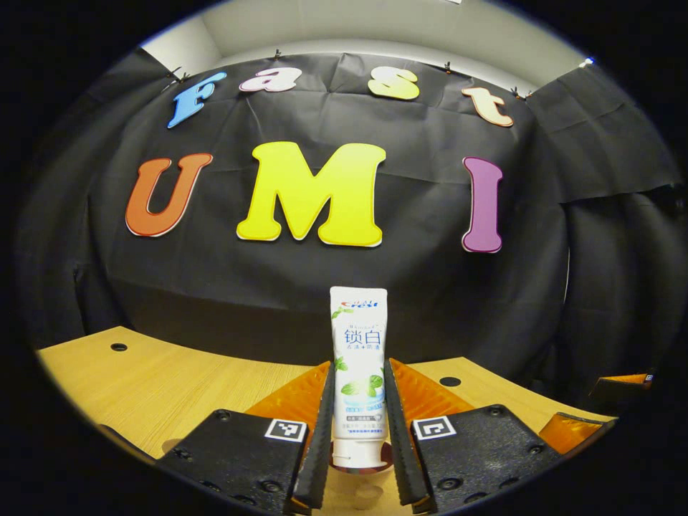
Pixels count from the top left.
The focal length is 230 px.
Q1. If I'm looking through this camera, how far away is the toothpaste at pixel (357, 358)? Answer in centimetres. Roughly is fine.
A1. Close to 12 centimetres.

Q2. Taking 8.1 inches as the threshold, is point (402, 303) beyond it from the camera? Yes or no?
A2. yes

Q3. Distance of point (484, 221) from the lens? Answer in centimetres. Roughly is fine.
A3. 52 centimetres or so.

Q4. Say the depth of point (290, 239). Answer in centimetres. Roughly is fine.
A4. 50 centimetres.

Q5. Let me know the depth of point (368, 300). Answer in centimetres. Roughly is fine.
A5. It's 14 centimetres away.

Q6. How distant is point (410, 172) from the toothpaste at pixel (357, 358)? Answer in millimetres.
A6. Approximately 548 millimetres.

